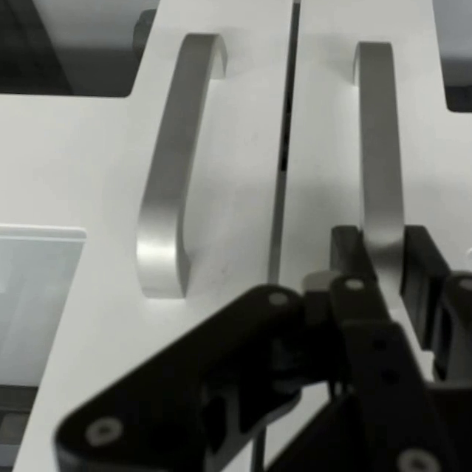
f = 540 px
the handles located at (380, 132) how wide
=> 1.3 centimetres
